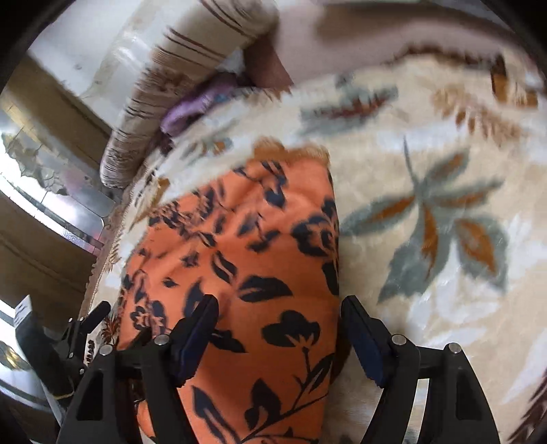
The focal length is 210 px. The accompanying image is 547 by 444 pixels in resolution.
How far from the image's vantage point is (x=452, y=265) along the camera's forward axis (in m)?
0.111

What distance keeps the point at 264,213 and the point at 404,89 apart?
0.276 m

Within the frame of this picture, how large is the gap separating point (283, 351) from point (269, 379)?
18mm

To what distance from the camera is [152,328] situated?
5.72 inches

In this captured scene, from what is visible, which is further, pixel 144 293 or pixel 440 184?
pixel 144 293

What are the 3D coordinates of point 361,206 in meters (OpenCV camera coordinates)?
(0.071, -0.029, 0.167)

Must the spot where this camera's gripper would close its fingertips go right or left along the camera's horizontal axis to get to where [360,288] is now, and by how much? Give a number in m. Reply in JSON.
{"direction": "right", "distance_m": 0.059}

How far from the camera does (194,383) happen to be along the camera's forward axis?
104 mm

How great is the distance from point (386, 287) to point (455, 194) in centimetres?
10.3

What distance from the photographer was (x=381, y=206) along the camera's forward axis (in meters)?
0.158

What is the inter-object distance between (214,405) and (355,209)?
0.584ft

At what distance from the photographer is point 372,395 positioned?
9.9 cm

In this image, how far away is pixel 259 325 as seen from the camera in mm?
110

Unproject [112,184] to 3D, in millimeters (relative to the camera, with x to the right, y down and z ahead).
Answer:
(-600, -206, 571)

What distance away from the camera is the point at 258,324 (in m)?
0.110

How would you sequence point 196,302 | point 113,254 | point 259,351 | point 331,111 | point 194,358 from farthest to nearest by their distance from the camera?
point 113,254
point 331,111
point 196,302
point 259,351
point 194,358

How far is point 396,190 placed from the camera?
0.512ft

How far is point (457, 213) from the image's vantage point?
121 millimetres

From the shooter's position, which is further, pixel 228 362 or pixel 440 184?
pixel 440 184

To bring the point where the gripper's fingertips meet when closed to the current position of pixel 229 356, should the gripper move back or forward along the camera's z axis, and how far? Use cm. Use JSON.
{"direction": "back", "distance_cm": 2.4}

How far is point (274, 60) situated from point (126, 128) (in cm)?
36.6

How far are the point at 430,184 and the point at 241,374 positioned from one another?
7.89 inches

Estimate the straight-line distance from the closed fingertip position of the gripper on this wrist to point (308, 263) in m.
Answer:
0.029

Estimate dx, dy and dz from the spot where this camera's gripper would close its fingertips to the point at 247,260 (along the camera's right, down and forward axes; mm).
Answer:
(-21, -23, 9)

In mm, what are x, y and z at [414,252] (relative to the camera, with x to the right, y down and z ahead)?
(100, 9, 130)

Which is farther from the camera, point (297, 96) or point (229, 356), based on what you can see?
point (297, 96)

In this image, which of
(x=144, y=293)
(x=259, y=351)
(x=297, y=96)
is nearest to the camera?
(x=259, y=351)
